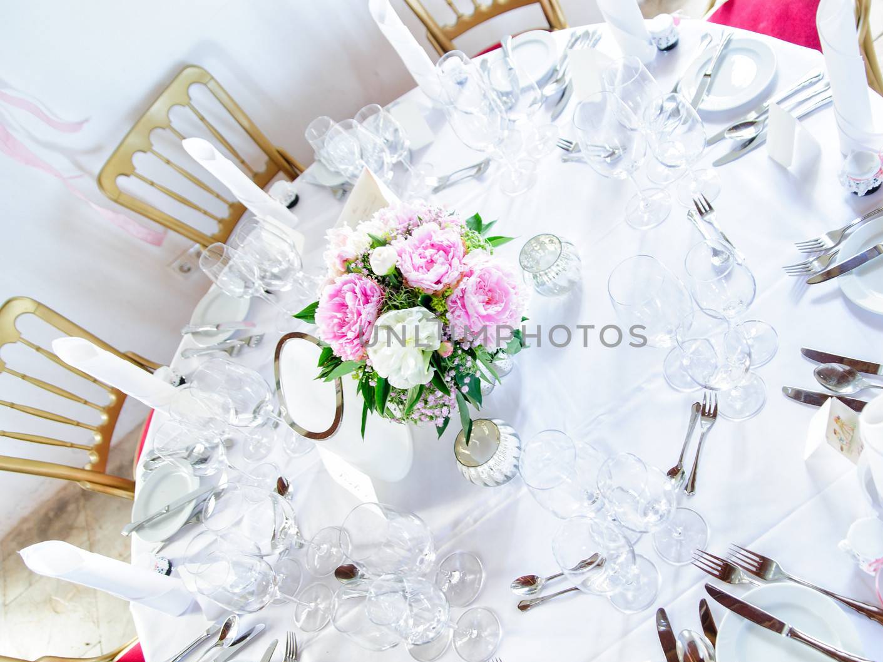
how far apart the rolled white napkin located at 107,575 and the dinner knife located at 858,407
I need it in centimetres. 93.0 cm
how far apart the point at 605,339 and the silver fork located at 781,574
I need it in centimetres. 37.1 cm
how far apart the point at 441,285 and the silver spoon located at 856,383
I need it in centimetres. 47.7 cm
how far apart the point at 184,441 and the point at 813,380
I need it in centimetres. 90.1 cm
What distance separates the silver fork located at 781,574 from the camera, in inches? 30.0 in
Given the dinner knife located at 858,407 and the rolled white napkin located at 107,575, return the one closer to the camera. the dinner knife
